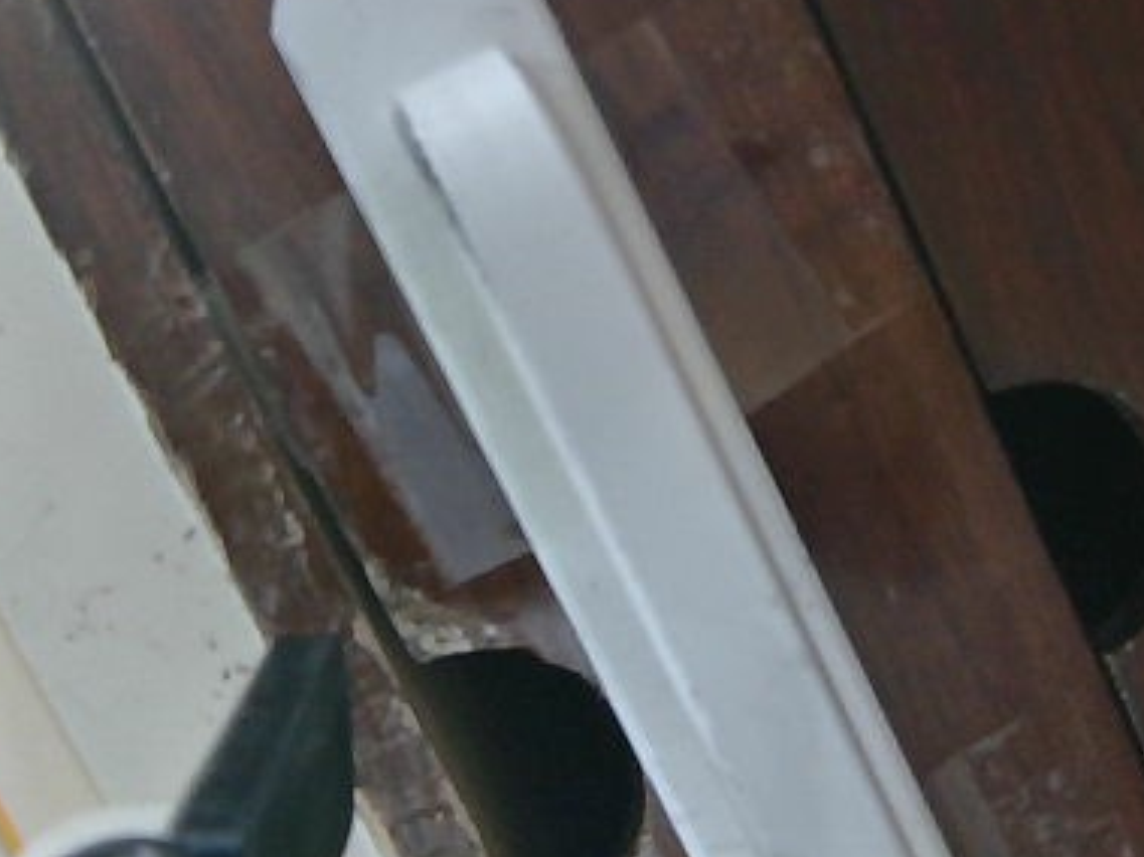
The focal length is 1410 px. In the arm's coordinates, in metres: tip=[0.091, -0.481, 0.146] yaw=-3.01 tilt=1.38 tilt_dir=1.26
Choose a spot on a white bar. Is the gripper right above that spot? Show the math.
White bar: pixel (418, 34)
Going straight down, the gripper lands at: (810, 603)
Error right in the picture ≈ -0.075 m
Error up in the picture ≈ 0.017 m
Picture right, in the arm's axes = (cos(yaw), sin(yaw)) = (cos(-3.01), sin(-3.01)) = (-0.991, -0.131)
Picture up, in the arm's axes = (-sin(yaw), cos(yaw)) = (0.131, -0.991)
Move = error right × picture right + error up × picture up = -0.075 × (-0.991, -0.131) + 0.017 × (0.131, -0.991) = (0.077, -0.007) m
Goal = tip + move = (0.091, -0.481) + (0.077, -0.007) = (0.168, -0.488) m
Distance to move = √(0.077² + (-0.007)²) = 0.077 m
Lined up (within 0.02 m)? 0.077 ≥ 0.02, so no
